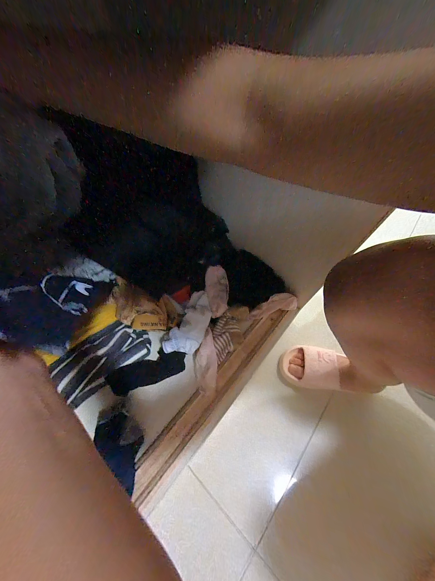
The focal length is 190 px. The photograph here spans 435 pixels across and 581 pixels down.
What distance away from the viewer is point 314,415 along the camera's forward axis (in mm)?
486

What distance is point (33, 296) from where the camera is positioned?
1.178ft

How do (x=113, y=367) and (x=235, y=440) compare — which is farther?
(x=235, y=440)

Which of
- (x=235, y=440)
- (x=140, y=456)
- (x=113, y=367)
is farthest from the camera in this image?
(x=235, y=440)

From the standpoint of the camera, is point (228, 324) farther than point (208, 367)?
Yes

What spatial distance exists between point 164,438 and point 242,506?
0.23 m

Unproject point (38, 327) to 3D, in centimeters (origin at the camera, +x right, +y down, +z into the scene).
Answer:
(-34.2, 7.0, 36.0)

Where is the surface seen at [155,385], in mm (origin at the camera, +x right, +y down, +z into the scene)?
(-131, 202, 403)

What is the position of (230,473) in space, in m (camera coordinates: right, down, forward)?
(0.030, 0.410, 0.425)

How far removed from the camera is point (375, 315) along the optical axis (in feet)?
0.82

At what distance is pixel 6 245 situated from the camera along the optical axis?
1.067 ft

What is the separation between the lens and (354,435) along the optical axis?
0.49 m

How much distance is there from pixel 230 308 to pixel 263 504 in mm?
422

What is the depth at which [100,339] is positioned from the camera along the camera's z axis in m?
0.41

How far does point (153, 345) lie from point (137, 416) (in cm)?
13.9

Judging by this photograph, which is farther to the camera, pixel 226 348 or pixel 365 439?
pixel 365 439

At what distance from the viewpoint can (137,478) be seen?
0.32 meters

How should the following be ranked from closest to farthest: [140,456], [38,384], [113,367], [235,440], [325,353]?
[38,384] → [140,456] → [113,367] → [235,440] → [325,353]

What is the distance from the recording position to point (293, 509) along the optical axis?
41.2 centimetres

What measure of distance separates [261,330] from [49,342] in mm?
447

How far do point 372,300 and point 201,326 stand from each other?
30.8cm

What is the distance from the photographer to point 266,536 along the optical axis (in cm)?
37.5

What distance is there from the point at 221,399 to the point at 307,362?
0.26 meters
